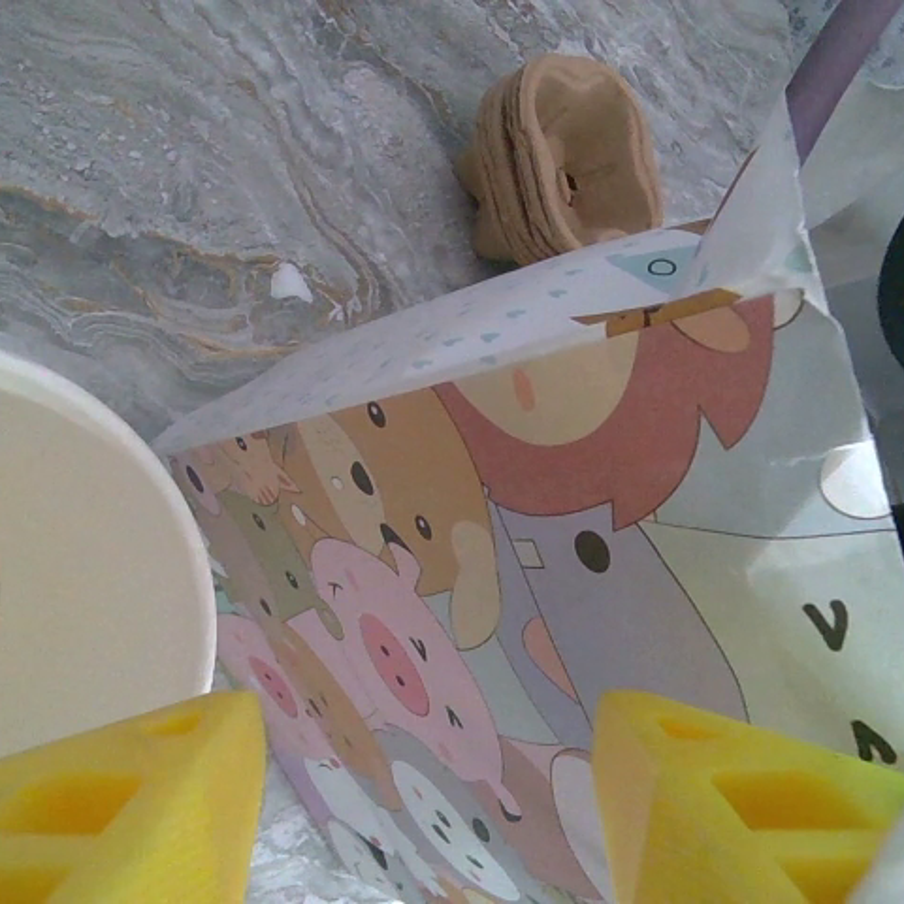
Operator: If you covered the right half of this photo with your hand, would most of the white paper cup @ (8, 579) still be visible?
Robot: yes
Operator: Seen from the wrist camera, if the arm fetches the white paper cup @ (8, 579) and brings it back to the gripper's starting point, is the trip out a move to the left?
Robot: yes
